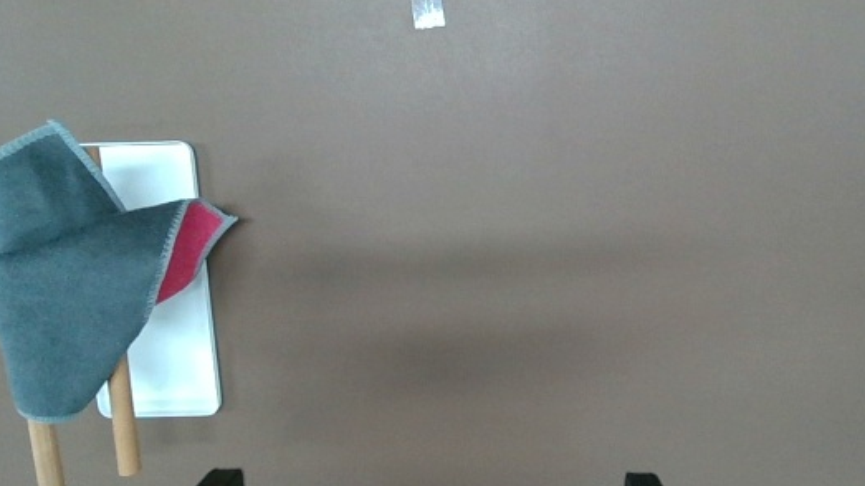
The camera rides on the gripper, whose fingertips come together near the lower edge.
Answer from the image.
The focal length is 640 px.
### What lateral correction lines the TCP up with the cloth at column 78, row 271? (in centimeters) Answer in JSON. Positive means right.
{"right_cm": -24.4}

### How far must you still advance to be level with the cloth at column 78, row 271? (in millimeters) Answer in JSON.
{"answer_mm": 241}

